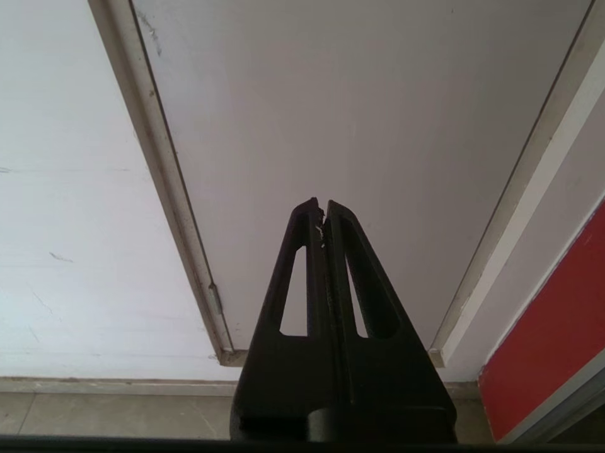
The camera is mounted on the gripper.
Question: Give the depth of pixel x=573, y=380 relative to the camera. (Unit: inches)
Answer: Around 26.6 in

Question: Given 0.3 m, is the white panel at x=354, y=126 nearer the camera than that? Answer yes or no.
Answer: No

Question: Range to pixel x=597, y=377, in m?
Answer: Around 0.639 m

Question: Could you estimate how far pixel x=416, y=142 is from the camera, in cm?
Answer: Around 58.6 cm

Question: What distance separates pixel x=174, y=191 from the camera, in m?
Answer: Around 0.647 m

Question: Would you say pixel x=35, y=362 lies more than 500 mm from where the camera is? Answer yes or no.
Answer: Yes

